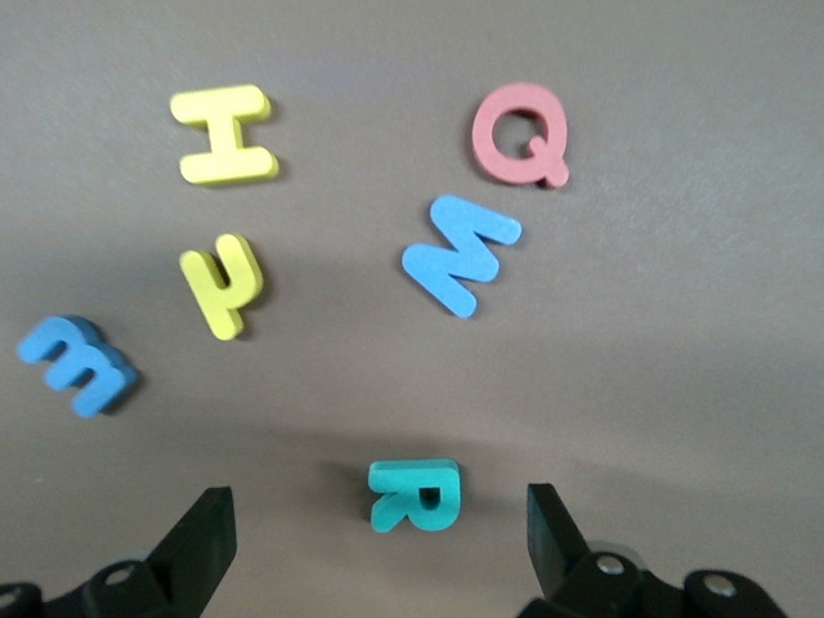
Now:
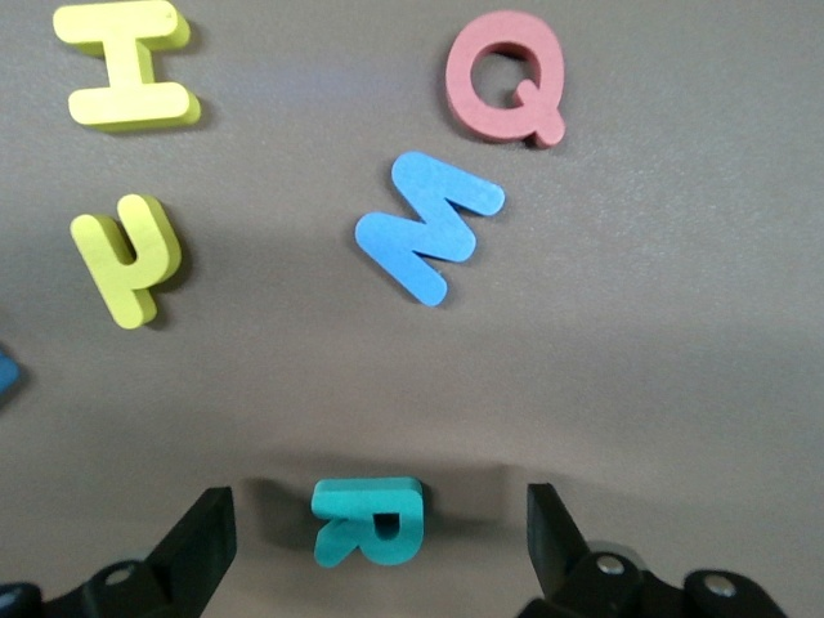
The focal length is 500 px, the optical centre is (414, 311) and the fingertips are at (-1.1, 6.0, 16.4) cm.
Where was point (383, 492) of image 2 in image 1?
[426, 471]
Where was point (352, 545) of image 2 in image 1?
[401, 514]
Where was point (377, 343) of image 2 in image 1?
[420, 348]
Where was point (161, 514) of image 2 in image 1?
[246, 490]
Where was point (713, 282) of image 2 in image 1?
[698, 293]
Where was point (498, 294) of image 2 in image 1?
[518, 306]
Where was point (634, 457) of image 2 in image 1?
[635, 441]
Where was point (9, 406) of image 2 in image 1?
[127, 402]
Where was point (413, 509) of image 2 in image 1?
[451, 484]
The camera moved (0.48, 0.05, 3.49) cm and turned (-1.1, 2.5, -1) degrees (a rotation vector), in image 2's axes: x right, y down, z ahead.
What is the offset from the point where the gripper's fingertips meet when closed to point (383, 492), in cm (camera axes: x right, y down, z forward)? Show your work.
Match in image 1: (426, 471)
Lens distortion: small
With the camera's turn undone = (426, 471) rotated by (1.1, -2.5, 1) degrees = (401, 460)
Shift in y = 460 - 492 = -32 px
Pixels from centre = 460 - 311 = 149 px
Depth = (focal length · move down - pixels from centre · move ahead) / shift = (500 · 0.05 - 149 · 3.49) / (-32) = (25 - 520.01) / (-32) = -495.01 / (-32) = 15.5 cm
Right of the camera = (x - centre x) · depth / focal length = (383 - 414) · 15.5 / 500 = -1.0 cm
Down from the camera = (y - centre y) · depth / focal length = (492 - 311) · 15.5 / 500 = 5.6 cm
Offset = (right, down, depth) - fingertips = (-1.0, 5.6, 15.5) - (-1.1, 6.0, 16.4) = (0.1, -0.4, -0.9) cm
Between the fingers? yes
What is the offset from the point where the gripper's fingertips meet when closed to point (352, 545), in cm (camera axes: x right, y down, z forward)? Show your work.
Match in image 1: (401, 514)
Lens distortion: small
With the camera's turn undone = (401, 514) rotated by (1.1, -2.5, 1) degrees = (376, 503)
Shift in y = 503 - 545 = -42 px
Pixels from centre = 503 - 311 = 192 px
Depth = (focal length · move down - pixels from centre · move ahead) / shift = (500 · 0.05 - 192 · 3.49) / (-42) = (25 - 670.08) / (-42) = -645.08 / (-42) = 15.4 cm
Right of the camera = (x - centre x) · depth / focal length = (352 - 414) · 15.4 / 500 = -1.9 cm
Down from the camera = (y - centre y) · depth / focal length = (545 - 311) · 15.4 / 500 = 7.2 cm
Offset = (right, down, depth) - fingertips = (-1.9, 7.2, 15.4) - (-1.1, 6.0, 16.4) = (-0.8, 1.2, -1.0) cm
Between the fingers? maybe
